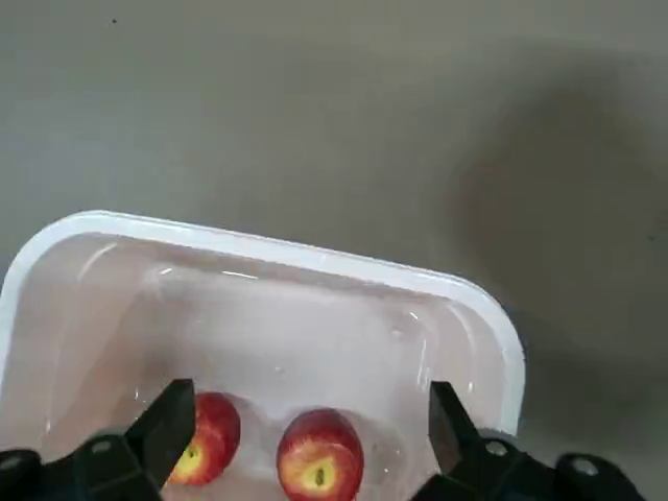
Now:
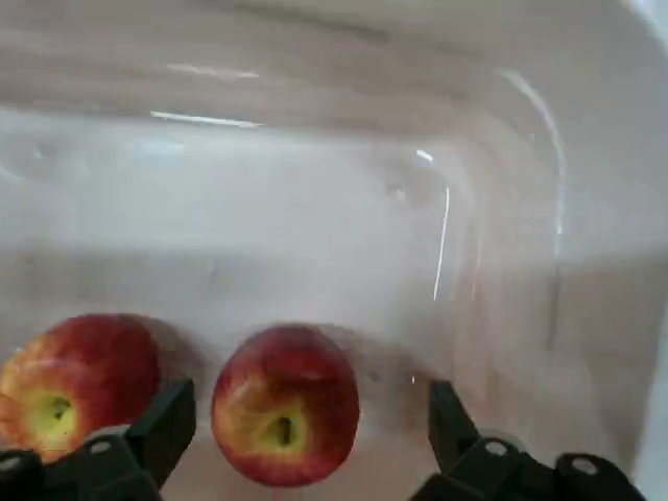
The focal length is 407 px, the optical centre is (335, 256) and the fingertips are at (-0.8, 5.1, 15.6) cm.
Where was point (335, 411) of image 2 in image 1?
[349, 467]
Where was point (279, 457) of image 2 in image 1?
[315, 493]
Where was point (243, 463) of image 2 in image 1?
[294, 495]
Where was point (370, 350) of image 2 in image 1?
[371, 430]
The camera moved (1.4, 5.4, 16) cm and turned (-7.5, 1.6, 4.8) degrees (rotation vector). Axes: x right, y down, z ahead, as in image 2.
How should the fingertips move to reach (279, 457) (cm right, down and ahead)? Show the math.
Match in image 1: (315, 493)
Lens distortion: small
Without the rotation = (315, 493) rotated by (7.5, -1.6, -4.8) degrees = (322, 428)
Disparity in x = 322 - 279 = 43 px
Pixels from centre = 322 - 335 = -13 px
Depth = (focal length · move right - pixels from centre · move ahead) / disparity = (407 · 1.4 - (-13) · 16) / 43 = (569.8 - (-208)) / 43 = 777.8 / 43 = 18.1 cm
Right of the camera ≈ -2.5 cm
Down from the camera ≈ 9.1 cm
From the fingertips = (right, down, depth) - fingertips = (-2.5, 9.1, 18.1) - (-0.8, 5.1, 15.6) = (-1.7, 4.0, 2.5) cm
Between the fingers? no
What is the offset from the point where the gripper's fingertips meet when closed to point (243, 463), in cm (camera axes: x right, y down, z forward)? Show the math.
Match in image 1: (294, 495)
Lens distortion: small
Without the rotation = (294, 495) rotated by (7.5, -1.6, -4.8) degrees = (302, 431)
Disparity in x = 302 - 243 = 59 px
Pixels from centre = 302 - 335 = -33 px
Depth = (focal length · move right - pixels from centre · move ahead) / disparity = (407 · 1.4 - (-33) · 16) / 59 = (569.8 - (-528)) / 59 = 1097.8 / 59 = 18.6 cm
Right of the camera ≈ -4.3 cm
Down from the camera ≈ 9.6 cm
From the fingertips = (right, down, depth) - fingertips = (-4.3, 9.6, 18.6) - (-0.8, 5.1, 15.6) = (-3.5, 4.5, 3.0) cm
Between the fingers? no
